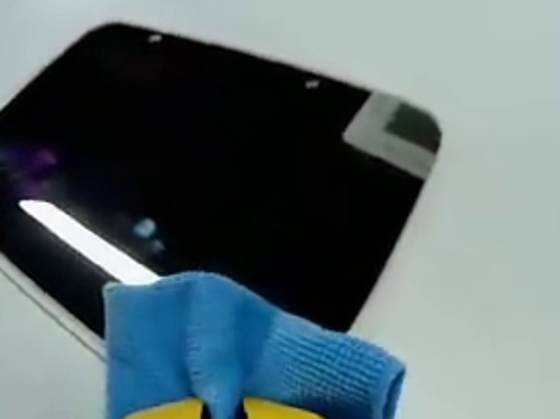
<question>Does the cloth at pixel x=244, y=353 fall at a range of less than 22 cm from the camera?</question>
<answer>yes</answer>
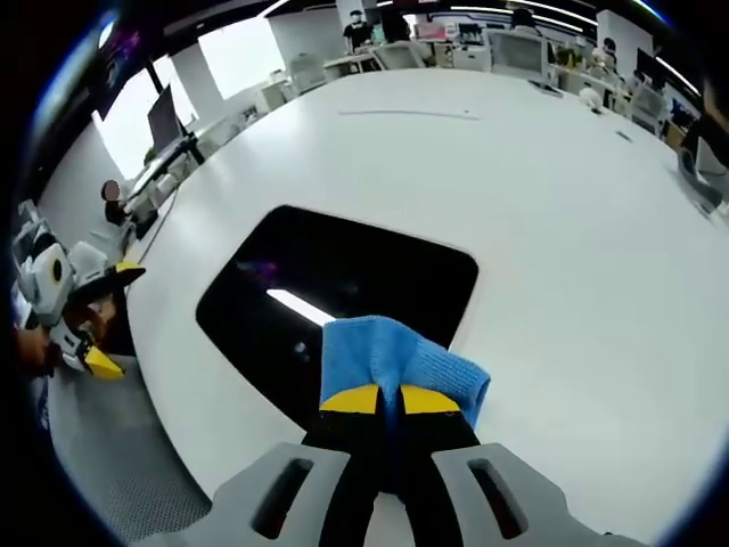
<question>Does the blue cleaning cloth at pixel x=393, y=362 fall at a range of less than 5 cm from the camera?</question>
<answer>no</answer>
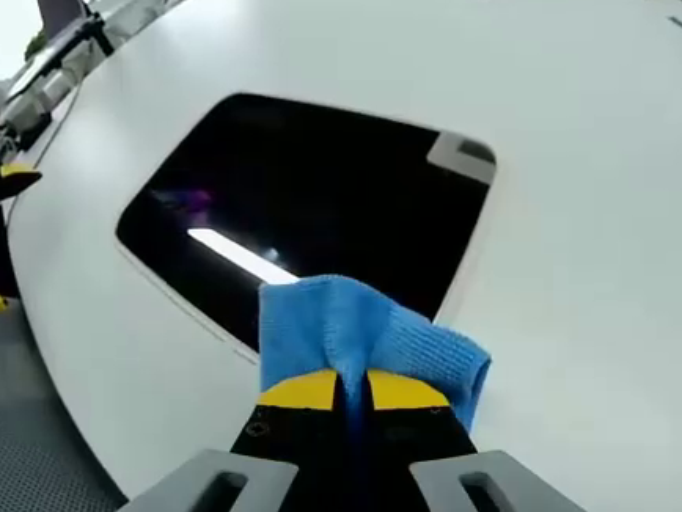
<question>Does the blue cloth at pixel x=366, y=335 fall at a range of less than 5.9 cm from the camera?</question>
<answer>no</answer>
